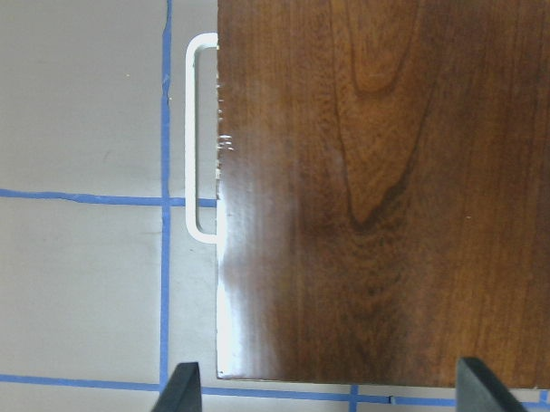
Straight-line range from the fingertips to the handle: 0.27 meters.
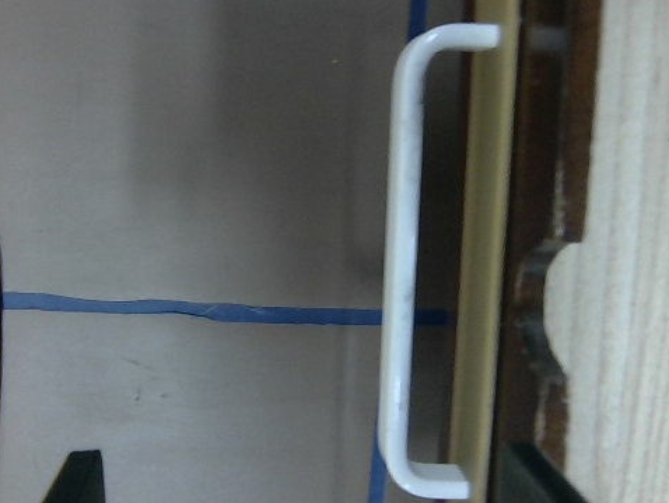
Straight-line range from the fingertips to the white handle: 0.10 meters.
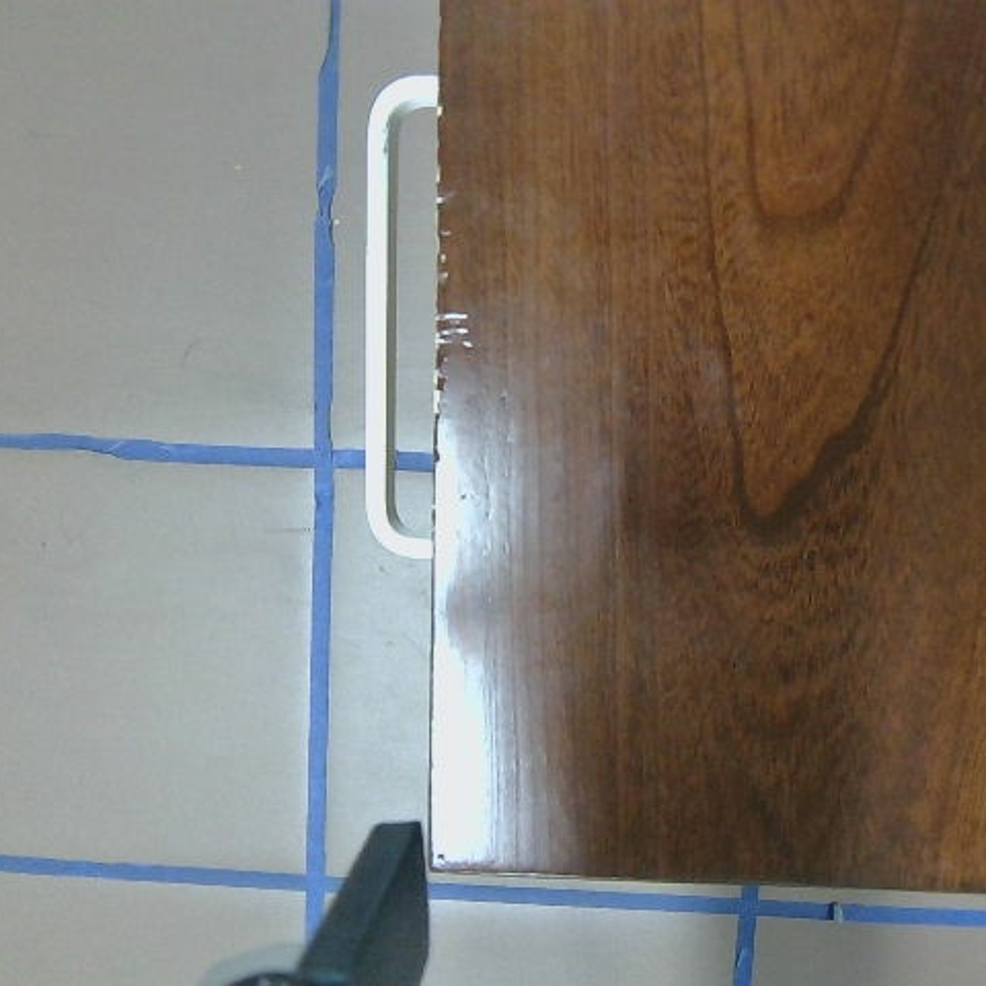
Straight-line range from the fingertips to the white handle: 0.27 meters.
